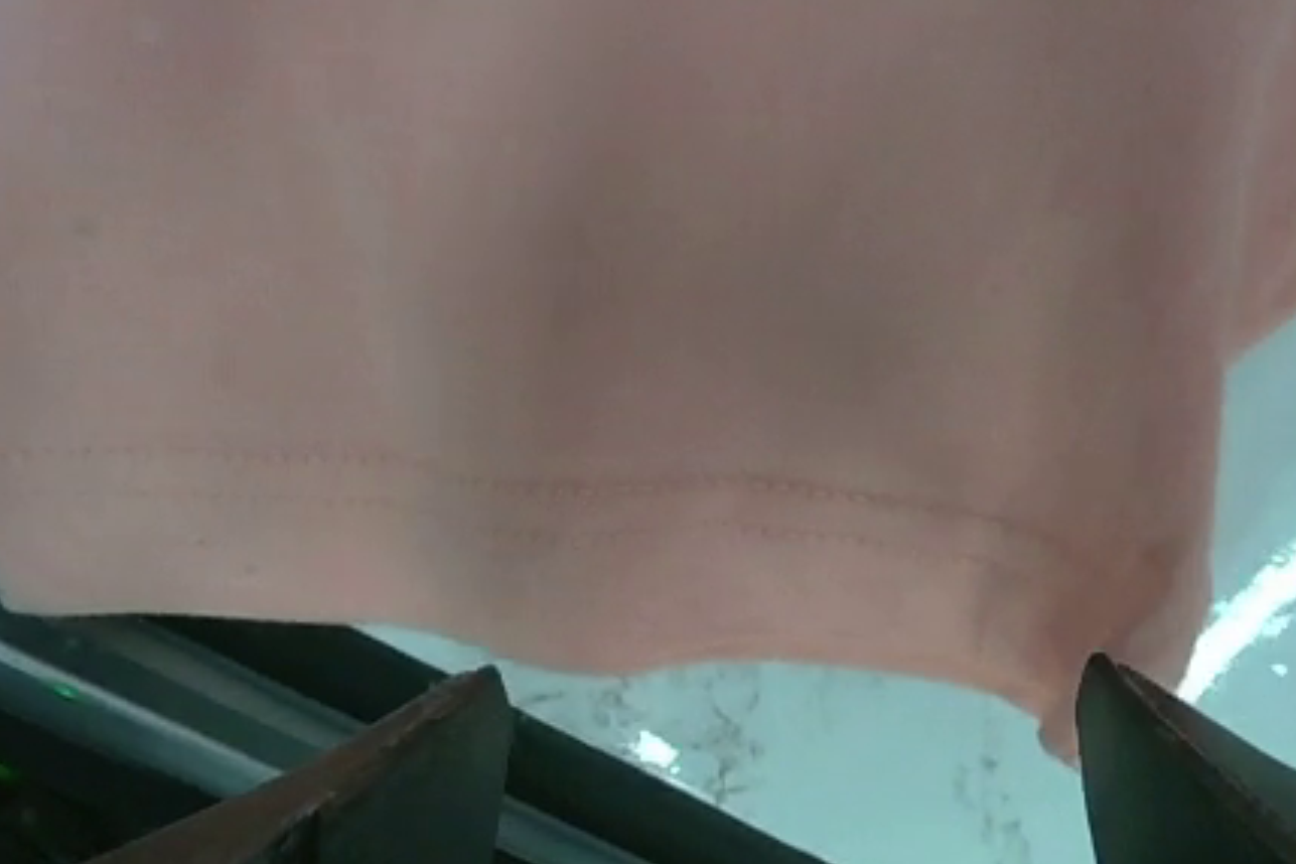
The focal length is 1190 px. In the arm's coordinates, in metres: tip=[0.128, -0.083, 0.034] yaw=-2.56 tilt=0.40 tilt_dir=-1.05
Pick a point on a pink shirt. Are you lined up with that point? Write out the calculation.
Pink shirt: pixel (560, 246)
Spot straight below the gripper: (780, 592)
Offset right in the image ≈ -0.027 m
Offset up in the image ≈ 0.051 m
Image right, in the arm's axes = (cos(yaw), sin(yaw)) = (cos(-2.56), sin(-2.56)) = (-0.836, -0.549)
Image up, in the arm's axes = (-sin(yaw), cos(yaw)) = (0.549, -0.836)
Move = offset right × image right + offset up × image up = -0.027 × (-0.836, -0.549) + 0.051 × (0.549, -0.836) = (0.051, -0.028) m
New position = tip + move = (0.128, -0.083) + (0.051, -0.028) = (0.179, -0.111) m
Length of the move = √(0.051² + (-0.028)²) = 0.058 m
Lined up (within 0.02 m)? 0.058 ≥ 0.02, so no
